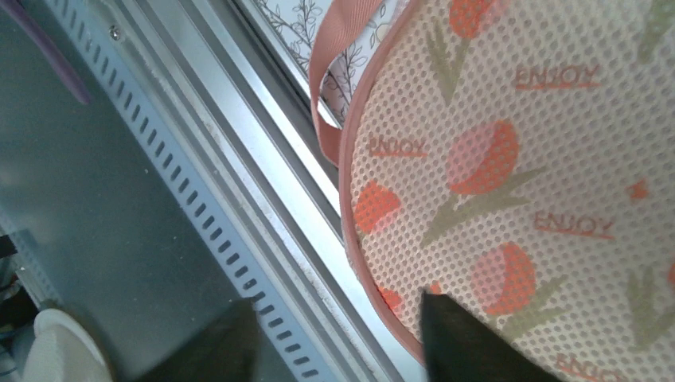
Is the laundry bag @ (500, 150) on the left or right of the gripper as seen in the photo? Tell me briefly.

Easy: right.

What forward advance puts the fingertips level with the laundry bag in cm? Tell me briefly.

Around 4.2 cm to go.

Would the jaws have to travel up or down in the wrist-cam image to be aimed directly at the laundry bag? Tell me briefly.

The gripper should go up.

